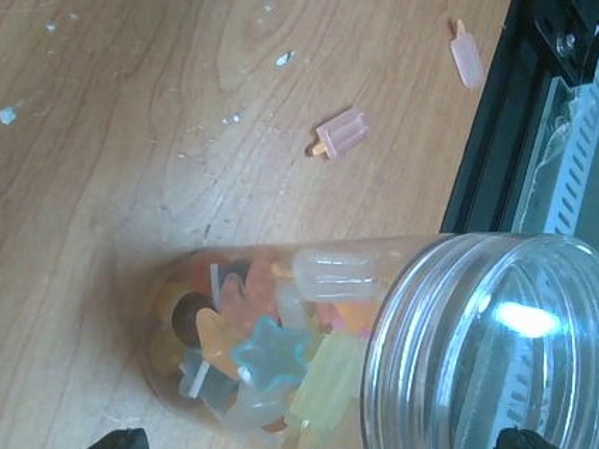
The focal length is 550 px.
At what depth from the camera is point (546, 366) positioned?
0.385 ft

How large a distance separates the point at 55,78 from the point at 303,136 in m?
0.094

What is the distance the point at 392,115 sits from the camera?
26.1 centimetres

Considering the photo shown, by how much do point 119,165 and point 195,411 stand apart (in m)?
0.081

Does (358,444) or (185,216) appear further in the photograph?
(185,216)

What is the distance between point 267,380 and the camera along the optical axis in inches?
5.15

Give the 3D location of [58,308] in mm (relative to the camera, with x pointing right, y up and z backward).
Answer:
(-72, -25, -166)

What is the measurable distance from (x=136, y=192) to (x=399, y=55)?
148 mm

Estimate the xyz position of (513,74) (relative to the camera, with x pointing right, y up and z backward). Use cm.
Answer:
(12.7, 8.9, -32.9)

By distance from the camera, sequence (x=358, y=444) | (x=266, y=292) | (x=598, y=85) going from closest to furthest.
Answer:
(x=358, y=444) < (x=266, y=292) < (x=598, y=85)

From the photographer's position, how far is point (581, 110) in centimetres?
37.6

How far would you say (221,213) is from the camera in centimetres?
20.3

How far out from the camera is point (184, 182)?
0.637 ft

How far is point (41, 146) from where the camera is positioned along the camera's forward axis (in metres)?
0.167

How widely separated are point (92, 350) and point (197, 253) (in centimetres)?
4.6

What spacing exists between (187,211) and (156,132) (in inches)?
1.11

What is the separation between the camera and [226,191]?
0.204m

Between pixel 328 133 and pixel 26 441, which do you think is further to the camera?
pixel 328 133

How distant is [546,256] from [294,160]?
0.429 ft

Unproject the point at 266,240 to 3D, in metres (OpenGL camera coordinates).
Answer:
(-0.013, -0.006, -0.214)

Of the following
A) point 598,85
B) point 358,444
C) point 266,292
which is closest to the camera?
point 358,444

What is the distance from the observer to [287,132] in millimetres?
223

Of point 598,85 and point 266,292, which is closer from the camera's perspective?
point 266,292
